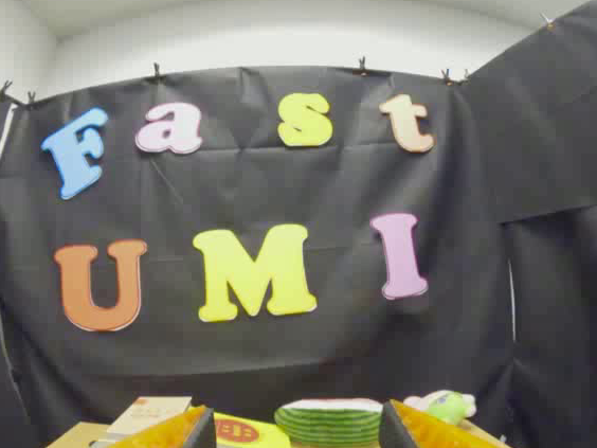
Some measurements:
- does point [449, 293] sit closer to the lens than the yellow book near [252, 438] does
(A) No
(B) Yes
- A
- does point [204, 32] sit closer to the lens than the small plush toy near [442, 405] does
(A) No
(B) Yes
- A
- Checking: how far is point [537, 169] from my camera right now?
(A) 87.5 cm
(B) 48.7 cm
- A
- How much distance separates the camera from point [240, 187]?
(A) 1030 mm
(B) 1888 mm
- A
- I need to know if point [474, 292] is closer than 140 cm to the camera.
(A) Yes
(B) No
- A
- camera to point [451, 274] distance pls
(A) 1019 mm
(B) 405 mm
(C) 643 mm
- A
